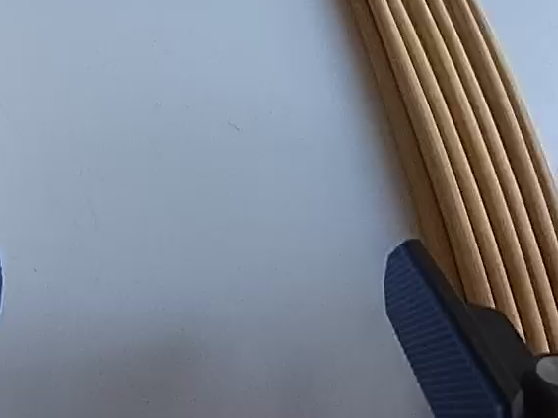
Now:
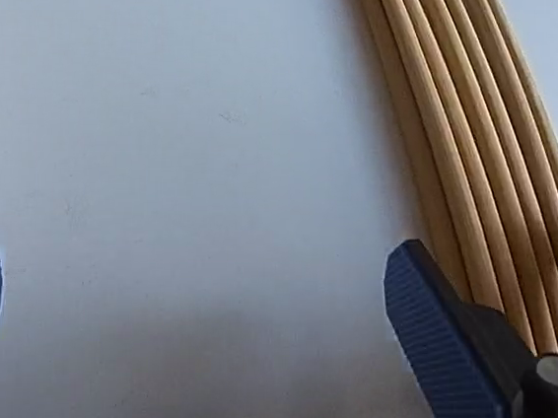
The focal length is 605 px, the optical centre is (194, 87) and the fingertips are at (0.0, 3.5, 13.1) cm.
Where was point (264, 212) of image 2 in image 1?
[268, 219]
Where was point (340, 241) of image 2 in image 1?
[336, 247]
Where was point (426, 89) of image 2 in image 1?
[417, 101]
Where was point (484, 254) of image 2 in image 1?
[476, 259]
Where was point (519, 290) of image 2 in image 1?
[510, 294]
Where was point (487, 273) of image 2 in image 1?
[480, 277]
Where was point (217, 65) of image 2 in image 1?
[222, 82]
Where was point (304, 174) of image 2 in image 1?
[305, 183]
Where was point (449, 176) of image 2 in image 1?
[441, 184]
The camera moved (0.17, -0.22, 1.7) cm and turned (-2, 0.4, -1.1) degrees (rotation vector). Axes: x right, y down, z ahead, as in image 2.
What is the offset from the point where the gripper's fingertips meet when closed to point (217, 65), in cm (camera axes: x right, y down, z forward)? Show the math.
In image 1: (222, 82)
Lens distortion: small
With the camera's turn undone = (222, 82) rotated by (2, -0.4, 1.1) degrees = (218, 61)
Shift in y = 61 - 65 = -4 px, too small to triangulate
Estimated depth: about 18.2 cm
Right of the camera = (x - centre x) * depth / focal length = (217 - 194) * 18.2 / 605 = 0.7 cm
Down from the camera = (y - centre y) * depth / focal length = (65 - 87) * 18.2 / 605 = -0.7 cm
Offset = (right, down, depth) - fingertips = (0.7, -0.7, 18.2) - (0.0, 3.5, 13.1) = (0.7, -4.2, 5.1) cm
Would the fingertips close on that exact spot? no
